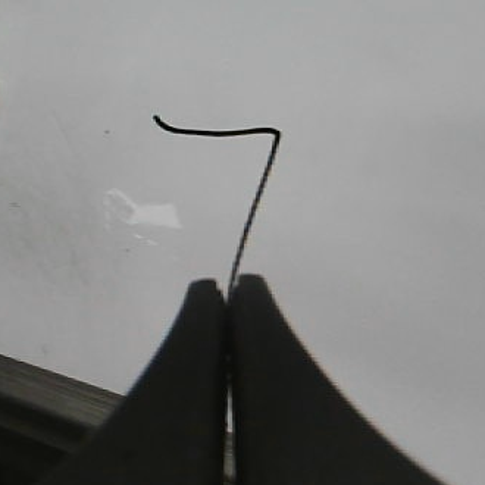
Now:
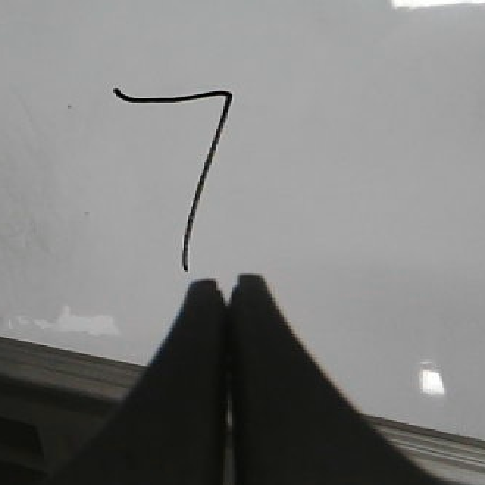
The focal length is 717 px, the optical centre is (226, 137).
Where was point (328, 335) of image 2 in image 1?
[380, 410]
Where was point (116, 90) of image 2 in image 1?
[156, 117]
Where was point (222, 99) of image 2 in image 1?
[270, 137]
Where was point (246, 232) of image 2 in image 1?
[294, 289]
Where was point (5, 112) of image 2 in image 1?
[41, 132]
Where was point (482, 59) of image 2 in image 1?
out of view
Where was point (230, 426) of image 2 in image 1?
on the gripper
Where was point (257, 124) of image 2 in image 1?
[307, 169]
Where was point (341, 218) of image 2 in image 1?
[398, 284]
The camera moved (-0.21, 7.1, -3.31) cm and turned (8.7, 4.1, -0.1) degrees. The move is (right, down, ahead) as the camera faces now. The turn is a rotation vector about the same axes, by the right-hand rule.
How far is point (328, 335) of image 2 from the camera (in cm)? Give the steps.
In image 1: (380, 410)
Lens distortion: small
Corrected for the turn = (380, 410) rotated by (-8.7, -4.1, 0.1) degrees = (336, 539)
Shift in y = 539 − 335 = 204 px
Pixels from centre = 539 − 137 = 402 px
Depth = (focal length × move down − pixels from centre × move ahead) / shift = (717 × 7.1 − 402 × (-3.31)) / 204 = (5090.7 − (-1330.62)) / 204 = 6421.32 / 204 = 31.5 cm
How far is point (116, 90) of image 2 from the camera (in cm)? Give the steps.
In image 1: (156, 117)
Lens distortion: small
Corrected for the turn = (156, 117) rotated by (-8.7, -4.1, 0.1) degrees = (103, 227)
Shift in y = 227 − 90 = 137 px
Pixels from centre = 227 − 137 = 90 px
Depth = (focal length × move down − pixels from centre × move ahead) / shift = (717 × 7.1 − 90 × (-3.31)) / 137 = (5090.7 − (-297.9)) / 137 = 5388.6 / 137 = 39.3 cm
